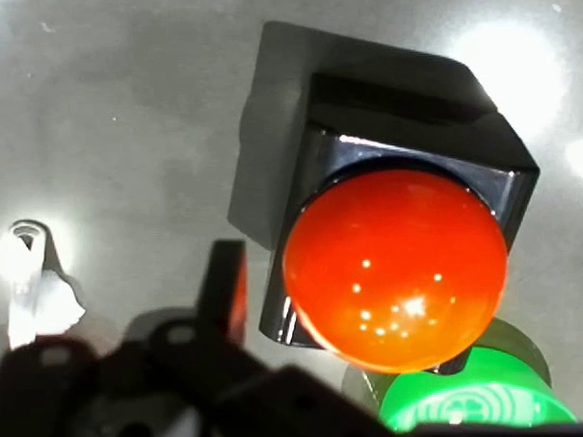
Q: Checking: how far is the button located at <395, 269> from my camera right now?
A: Approximately 0.257m.
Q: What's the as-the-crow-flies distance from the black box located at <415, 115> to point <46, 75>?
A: Approximately 0.183m.
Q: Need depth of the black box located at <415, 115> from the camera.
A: Approximately 0.318m.
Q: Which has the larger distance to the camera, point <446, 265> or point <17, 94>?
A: Point <17, 94>.
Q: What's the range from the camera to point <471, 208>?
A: Approximately 0.265m.
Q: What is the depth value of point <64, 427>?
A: Approximately 0.095m.
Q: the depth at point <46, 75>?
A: Approximately 0.354m.
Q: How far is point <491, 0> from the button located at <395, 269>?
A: Approximately 0.144m.
